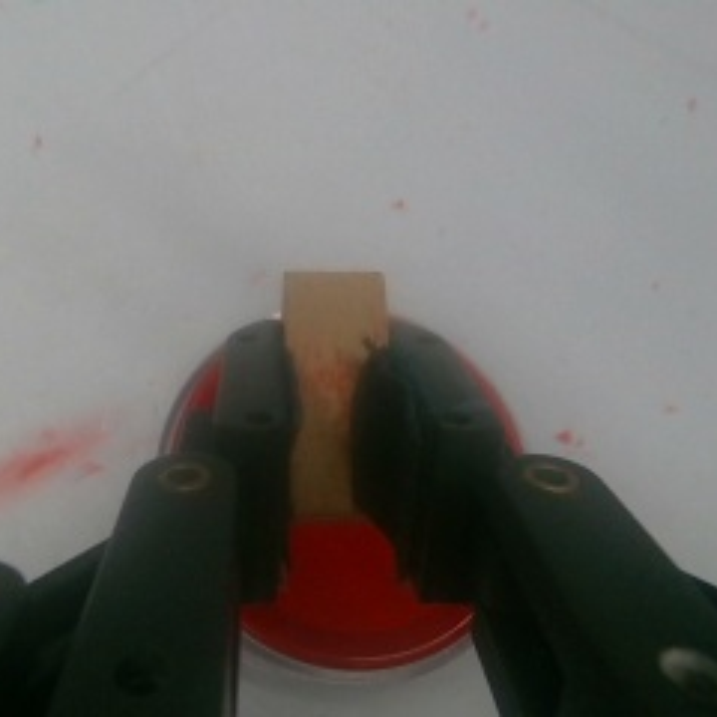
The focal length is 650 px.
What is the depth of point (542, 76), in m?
0.204
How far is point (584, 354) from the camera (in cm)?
16.8
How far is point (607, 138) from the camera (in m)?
0.196
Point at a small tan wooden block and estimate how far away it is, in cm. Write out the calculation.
Location: (333, 339)
Endpoints: (336, 273), (336, 518)
Size in the image = 518 − 273 = 245 px
Physical size ≈ 4.1 cm
Depth = focal length × physical size ÷ size in the image = 650 × 4.1 ÷ 245 = 10.9 cm
